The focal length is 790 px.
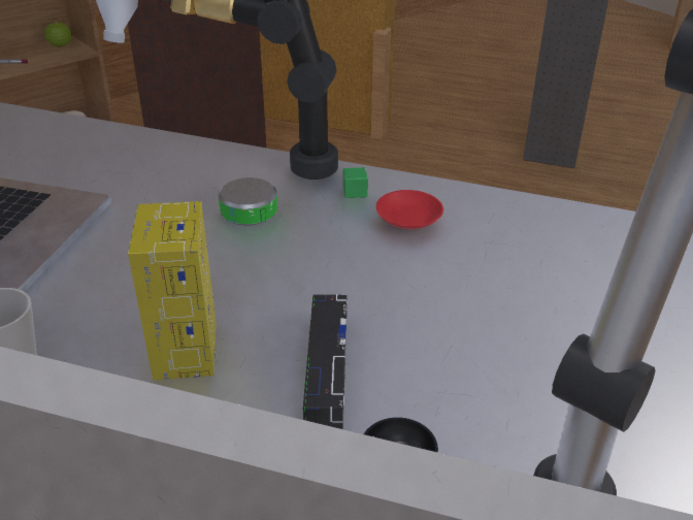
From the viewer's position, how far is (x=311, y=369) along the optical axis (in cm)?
85.7

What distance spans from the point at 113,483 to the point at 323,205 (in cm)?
96.0

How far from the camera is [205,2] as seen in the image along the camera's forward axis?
113.6 centimetres

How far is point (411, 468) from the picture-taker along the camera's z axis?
0.22m

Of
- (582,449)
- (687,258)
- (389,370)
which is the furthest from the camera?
(687,258)

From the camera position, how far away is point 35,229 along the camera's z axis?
3.670ft

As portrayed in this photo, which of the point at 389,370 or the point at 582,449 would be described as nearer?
the point at 582,449

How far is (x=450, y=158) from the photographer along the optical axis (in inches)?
112.62

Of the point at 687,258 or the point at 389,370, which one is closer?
the point at 389,370

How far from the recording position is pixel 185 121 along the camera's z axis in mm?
2123

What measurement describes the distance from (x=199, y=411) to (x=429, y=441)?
597 mm

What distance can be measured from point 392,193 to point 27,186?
1.804 ft

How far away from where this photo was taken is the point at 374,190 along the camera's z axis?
1234mm

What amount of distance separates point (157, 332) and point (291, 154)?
48.5 cm

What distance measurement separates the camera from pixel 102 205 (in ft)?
3.85

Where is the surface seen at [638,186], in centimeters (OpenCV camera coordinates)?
(102.6, -25.9, 271.2)

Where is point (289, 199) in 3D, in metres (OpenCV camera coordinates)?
(-0.087, -0.092, 1.210)

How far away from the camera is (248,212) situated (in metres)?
1.13

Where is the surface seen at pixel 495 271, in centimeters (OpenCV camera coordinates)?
(20.3, 1.6, 106.4)

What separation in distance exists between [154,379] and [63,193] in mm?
432

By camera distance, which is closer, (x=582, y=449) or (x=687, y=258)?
(x=582, y=449)

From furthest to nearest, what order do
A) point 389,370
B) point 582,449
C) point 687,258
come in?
point 687,258 > point 389,370 > point 582,449

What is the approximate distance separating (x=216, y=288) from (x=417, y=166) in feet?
6.11
